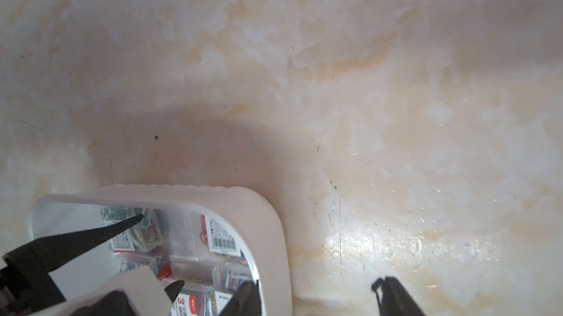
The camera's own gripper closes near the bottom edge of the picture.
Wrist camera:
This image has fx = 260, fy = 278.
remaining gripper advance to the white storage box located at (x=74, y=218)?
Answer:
0.147 m
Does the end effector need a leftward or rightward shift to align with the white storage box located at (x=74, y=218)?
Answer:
left
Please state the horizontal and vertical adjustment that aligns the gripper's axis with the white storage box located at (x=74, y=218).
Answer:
0.248 m left, 0.088 m down
